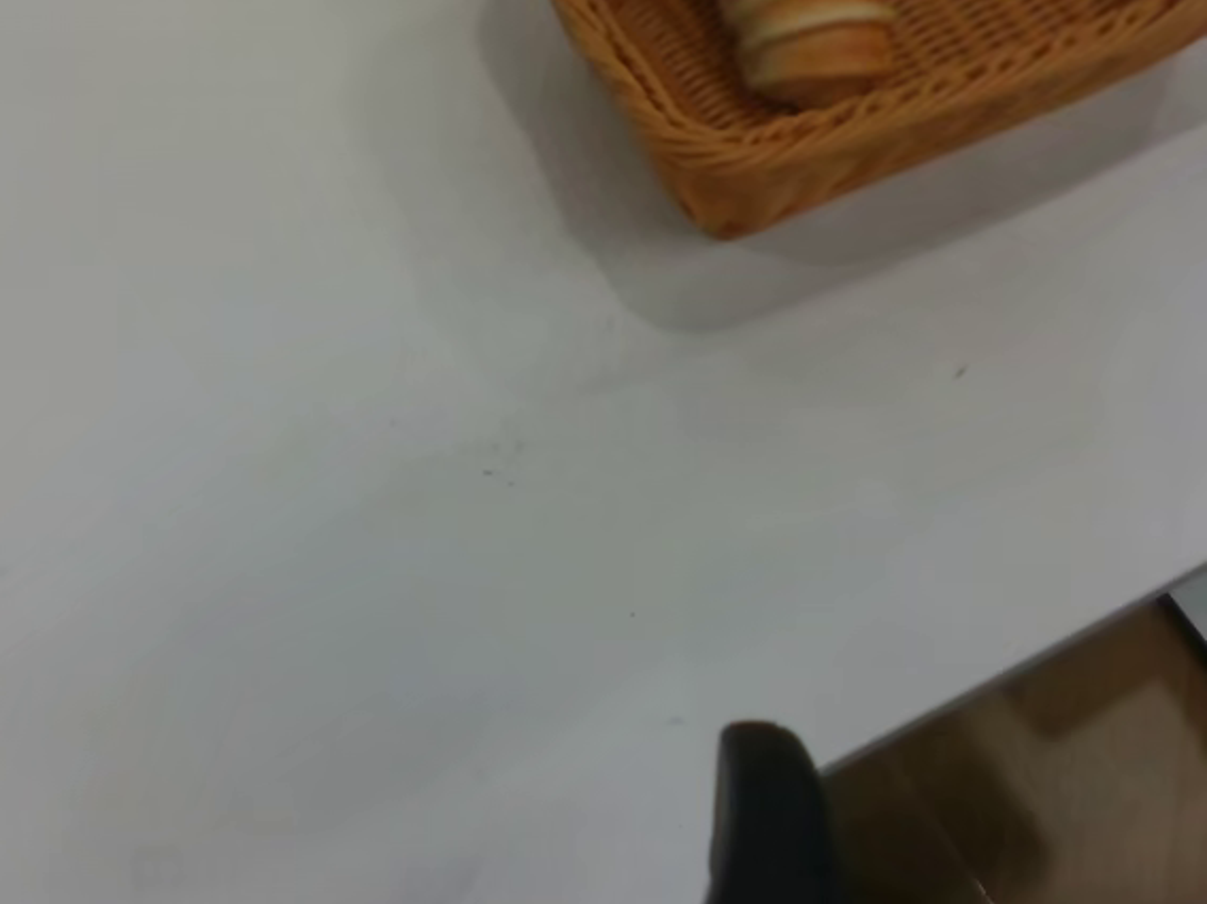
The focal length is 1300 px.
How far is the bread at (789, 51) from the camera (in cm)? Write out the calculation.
Real span: about 6.0 cm
Opposite edges: (735, 51), (890, 51)
Span in the image = 890 - 735 = 155 px
Depth = focal length * real span / span in the image = 1300 * 6.0 / 155 = 50.3 cm
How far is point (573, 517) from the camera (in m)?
0.463
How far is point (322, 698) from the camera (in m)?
0.436
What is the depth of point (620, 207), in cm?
52.3
